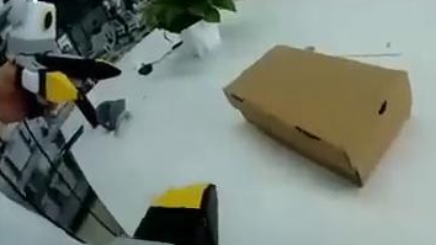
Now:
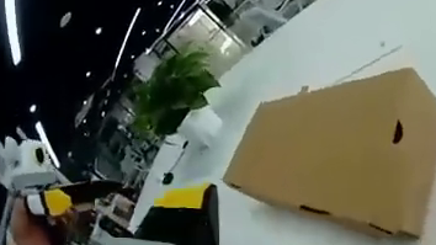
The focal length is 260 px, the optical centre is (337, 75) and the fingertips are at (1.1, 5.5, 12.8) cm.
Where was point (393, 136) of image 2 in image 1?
[379, 108]
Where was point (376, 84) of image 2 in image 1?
[376, 71]
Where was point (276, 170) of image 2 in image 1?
[280, 100]
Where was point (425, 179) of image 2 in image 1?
[386, 148]
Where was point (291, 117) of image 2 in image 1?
[300, 66]
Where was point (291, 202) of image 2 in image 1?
[287, 122]
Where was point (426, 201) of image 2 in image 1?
[376, 161]
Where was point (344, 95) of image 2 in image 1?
[348, 69]
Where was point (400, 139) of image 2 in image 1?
[383, 113]
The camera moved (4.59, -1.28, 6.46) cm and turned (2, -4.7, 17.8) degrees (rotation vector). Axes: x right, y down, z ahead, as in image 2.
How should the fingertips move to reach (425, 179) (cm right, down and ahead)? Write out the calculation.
Same point in image 1: (386, 148)
Lens distortion: too large to triangulate
Depth by eye ≈ 24.9 cm
Right of the camera ≈ 9.3 cm
Down from the camera ≈ 11.0 cm
Offset = (right, down, depth) - fingertips = (9.3, 11.0, 24.9) - (1.1, 5.5, 12.8) = (8.2, 5.5, 12.1) cm
Between the fingers? no
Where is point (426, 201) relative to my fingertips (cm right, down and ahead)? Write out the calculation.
Same point in image 1: (376, 161)
Lens distortion: too large to triangulate
Depth by eye ≈ 24.3 cm
Right of the camera ≈ 9.5 cm
Down from the camera ≈ 13.5 cm
Offset = (right, down, depth) - fingertips = (9.5, 13.5, 24.3) - (1.1, 5.5, 12.8) = (8.4, 8.0, 11.5) cm
Between the fingers? no
